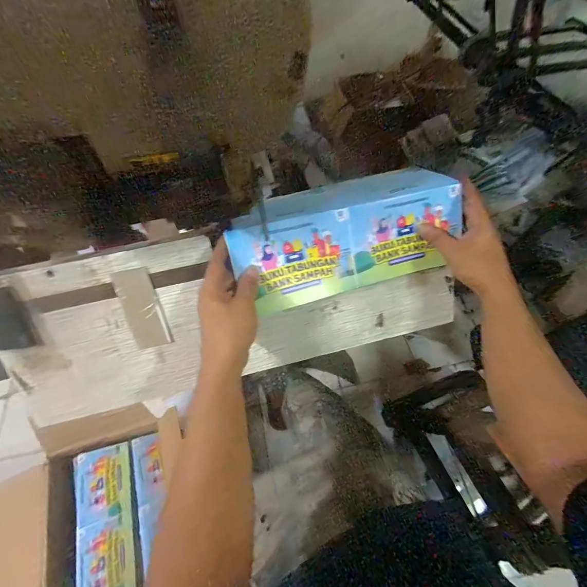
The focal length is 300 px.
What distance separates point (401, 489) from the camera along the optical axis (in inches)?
17.59

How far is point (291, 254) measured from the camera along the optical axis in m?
0.382

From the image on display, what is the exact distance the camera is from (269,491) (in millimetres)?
498

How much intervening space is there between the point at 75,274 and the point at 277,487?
17.22 inches

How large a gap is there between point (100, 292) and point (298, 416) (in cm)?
40.1

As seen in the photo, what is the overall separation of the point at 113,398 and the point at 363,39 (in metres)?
2.017

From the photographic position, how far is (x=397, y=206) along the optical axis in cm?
38.4

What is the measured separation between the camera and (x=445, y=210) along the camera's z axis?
401 mm

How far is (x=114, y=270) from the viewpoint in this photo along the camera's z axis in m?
0.364

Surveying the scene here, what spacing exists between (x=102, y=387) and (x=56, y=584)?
1.853 feet

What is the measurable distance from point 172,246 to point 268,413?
823 millimetres

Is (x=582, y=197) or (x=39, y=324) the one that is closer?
(x=39, y=324)

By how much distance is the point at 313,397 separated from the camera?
1.959ft

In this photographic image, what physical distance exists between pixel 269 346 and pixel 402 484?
0.288m

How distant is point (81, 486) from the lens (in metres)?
0.713

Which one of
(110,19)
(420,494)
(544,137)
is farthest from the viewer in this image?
(544,137)

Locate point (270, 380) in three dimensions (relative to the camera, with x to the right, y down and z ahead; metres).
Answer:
(-0.079, 0.300, 1.046)

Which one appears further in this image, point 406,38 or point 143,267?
point 406,38

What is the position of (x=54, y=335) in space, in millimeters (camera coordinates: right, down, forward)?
(-294, 52, 373)

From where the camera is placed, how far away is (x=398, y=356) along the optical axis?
115.5cm

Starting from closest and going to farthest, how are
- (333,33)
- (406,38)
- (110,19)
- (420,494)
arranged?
1. (110,19)
2. (420,494)
3. (406,38)
4. (333,33)

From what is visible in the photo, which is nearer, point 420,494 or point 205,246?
point 205,246

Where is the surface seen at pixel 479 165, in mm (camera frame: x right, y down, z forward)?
(587, -403, 959)
